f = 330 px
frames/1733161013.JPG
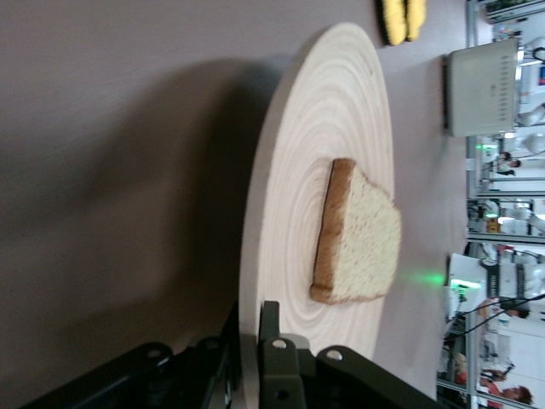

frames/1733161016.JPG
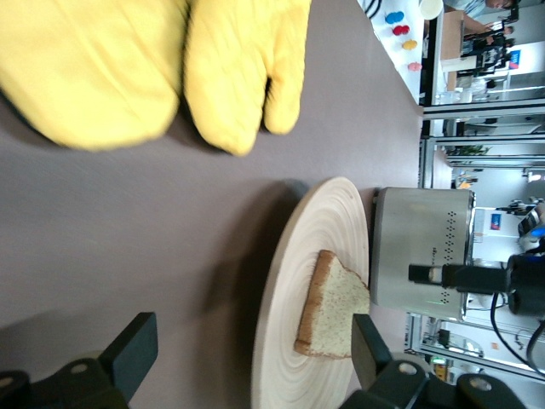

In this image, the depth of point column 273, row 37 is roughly 26.6 cm.
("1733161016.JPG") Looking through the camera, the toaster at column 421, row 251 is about 60.5 cm away.
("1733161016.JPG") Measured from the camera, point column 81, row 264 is 15.8 cm away.
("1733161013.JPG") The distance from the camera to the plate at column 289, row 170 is 19.7 cm.
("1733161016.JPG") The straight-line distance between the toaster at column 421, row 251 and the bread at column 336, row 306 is 30.1 cm.
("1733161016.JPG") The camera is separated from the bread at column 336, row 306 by 38.2 cm.
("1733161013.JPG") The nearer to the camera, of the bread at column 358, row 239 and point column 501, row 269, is the bread at column 358, row 239.
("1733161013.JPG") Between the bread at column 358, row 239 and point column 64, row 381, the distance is 20.3 cm.
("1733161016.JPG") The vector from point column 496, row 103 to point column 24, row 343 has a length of 130.1 cm.
